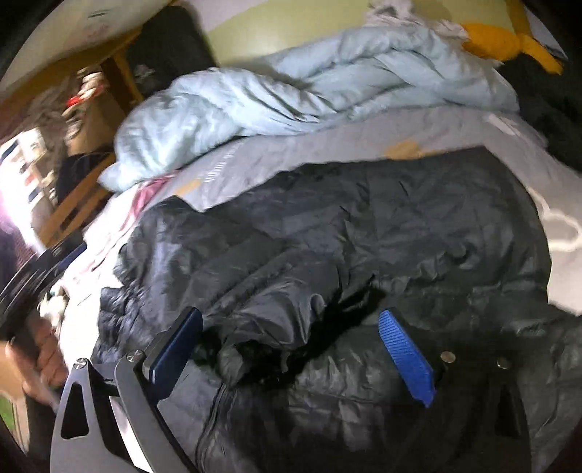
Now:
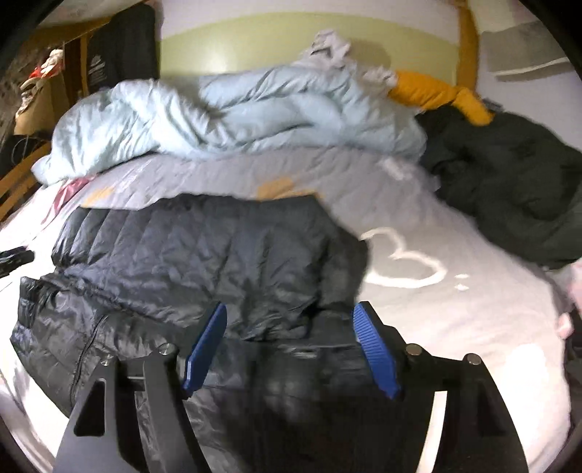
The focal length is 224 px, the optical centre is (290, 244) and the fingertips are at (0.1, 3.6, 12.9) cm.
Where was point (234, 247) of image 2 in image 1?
[403, 211]
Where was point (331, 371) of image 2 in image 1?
[556, 347]
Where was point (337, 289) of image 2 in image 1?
[538, 253]
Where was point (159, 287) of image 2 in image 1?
[301, 268]
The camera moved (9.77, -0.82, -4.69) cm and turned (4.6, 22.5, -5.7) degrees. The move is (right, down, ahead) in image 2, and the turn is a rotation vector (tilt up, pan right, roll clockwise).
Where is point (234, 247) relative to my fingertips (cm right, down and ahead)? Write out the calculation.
Same point in image 1: (403, 211)
Lens distortion: too large to triangulate
Depth by eye ≈ 24.5 cm
Right of the camera = (x - centre x) · depth / focal length = (234 - 290) · 24.5 / 224 = -6.1 cm
Down from the camera = (y - centre y) · depth / focal length = (247 - 244) · 24.5 / 224 = 0.3 cm
Offset = (right, down, depth) - fingertips = (-6.1, 0.3, 24.5) - (0.1, 3.6, 12.9) = (-6.2, -3.3, 11.6) cm
Between the fingers? no
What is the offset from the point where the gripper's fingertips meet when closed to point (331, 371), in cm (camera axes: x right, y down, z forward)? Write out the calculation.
Same point in image 1: (556, 347)
Lens distortion: too large to triangulate
Depth by eye ≈ 13.9 cm
Right of the camera ≈ 3.0 cm
Down from the camera ≈ 9.0 cm
Offset = (right, down, depth) - fingertips = (3.0, 9.0, 13.9) - (0.1, 3.6, 12.9) = (2.9, 5.4, 1.0) cm
Between the fingers? no
